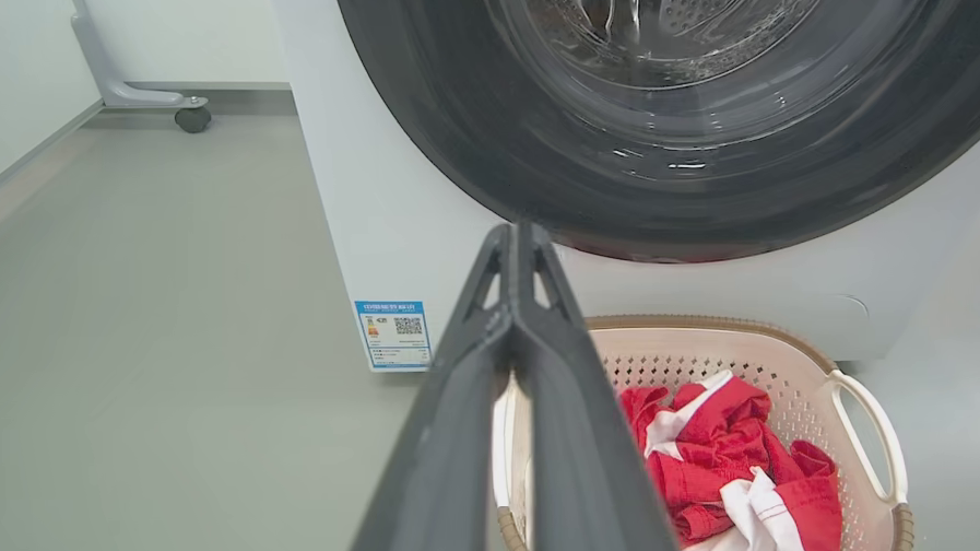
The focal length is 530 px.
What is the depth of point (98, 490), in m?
0.525
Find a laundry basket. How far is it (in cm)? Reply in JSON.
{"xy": [661, 349], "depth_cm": 52.1}
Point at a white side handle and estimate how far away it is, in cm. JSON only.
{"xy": [894, 496], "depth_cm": 38.0}
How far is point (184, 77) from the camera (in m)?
1.200
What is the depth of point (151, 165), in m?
1.015
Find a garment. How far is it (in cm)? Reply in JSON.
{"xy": [748, 491], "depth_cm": 44.3}
